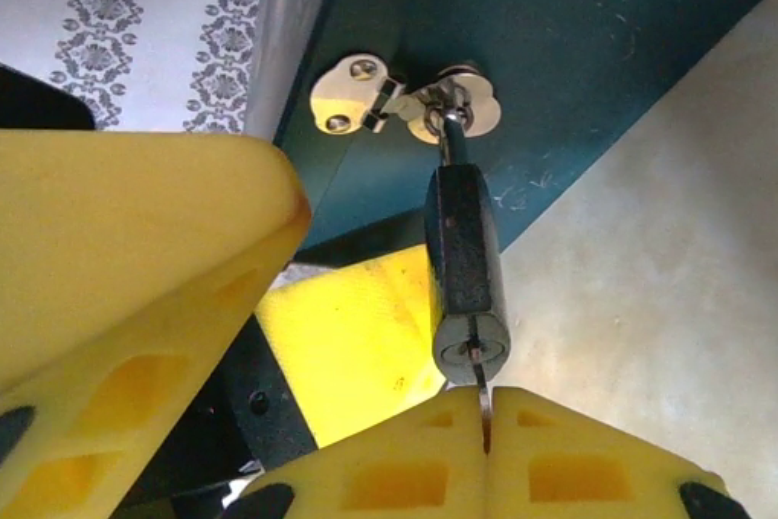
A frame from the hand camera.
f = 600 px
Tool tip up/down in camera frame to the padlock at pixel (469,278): up
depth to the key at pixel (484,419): 8cm
